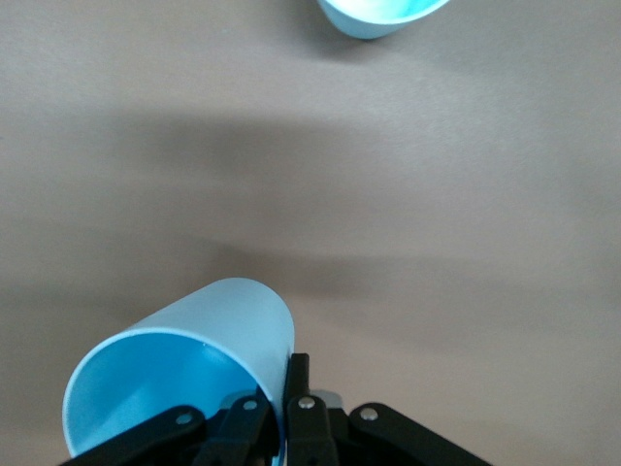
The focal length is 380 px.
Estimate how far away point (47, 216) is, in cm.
26.8
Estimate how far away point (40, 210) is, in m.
0.27
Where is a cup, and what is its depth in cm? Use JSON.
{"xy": [220, 342], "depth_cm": 12.7}
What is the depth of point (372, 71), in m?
0.23
